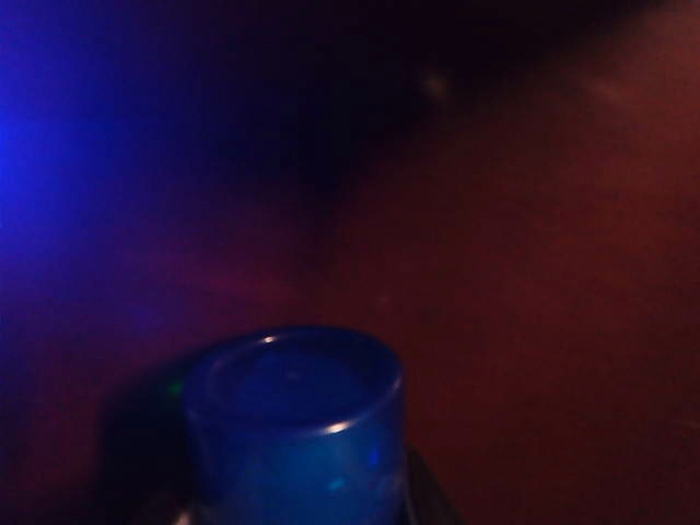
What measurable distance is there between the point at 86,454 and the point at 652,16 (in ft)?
0.48

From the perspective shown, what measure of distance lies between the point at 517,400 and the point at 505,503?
0.03m

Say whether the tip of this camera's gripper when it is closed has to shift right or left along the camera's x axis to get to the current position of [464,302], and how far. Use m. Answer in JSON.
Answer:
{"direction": "right", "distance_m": 0.031}

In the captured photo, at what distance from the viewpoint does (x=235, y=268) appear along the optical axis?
10.3 centimetres

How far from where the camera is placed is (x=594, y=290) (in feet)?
0.34

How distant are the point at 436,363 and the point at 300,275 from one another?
35 millimetres

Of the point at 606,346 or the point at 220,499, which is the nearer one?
the point at 220,499

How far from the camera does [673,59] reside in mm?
89

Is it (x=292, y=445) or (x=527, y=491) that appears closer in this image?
(x=292, y=445)

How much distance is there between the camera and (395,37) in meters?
0.09

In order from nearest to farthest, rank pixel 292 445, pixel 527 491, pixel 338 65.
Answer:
pixel 292 445 → pixel 338 65 → pixel 527 491

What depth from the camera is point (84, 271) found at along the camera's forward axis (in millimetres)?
103

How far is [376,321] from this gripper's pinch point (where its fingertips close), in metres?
0.03

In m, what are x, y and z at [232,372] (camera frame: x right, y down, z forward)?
(-0.022, 0.019, 0.087)

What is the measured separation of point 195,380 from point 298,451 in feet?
0.08

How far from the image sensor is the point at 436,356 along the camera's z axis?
4.21 inches

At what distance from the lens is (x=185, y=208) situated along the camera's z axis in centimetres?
10.0

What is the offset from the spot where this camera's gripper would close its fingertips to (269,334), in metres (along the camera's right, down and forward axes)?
(-0.009, -0.022, 0.005)

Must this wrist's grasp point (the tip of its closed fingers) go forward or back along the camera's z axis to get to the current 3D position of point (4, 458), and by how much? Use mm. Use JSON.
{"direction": "forward", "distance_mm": 21}

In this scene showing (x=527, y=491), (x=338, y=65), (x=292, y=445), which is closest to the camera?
(x=292, y=445)

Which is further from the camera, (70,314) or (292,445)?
(70,314)

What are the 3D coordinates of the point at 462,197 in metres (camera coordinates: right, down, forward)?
(0.021, -0.012, 0.097)

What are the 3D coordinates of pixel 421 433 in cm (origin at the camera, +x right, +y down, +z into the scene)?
(1.5, 3.9, 11.2)

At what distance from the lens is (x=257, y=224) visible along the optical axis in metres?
0.10

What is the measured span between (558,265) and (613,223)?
13 millimetres

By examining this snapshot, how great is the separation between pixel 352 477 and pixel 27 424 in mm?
85

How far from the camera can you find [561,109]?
0.09 meters
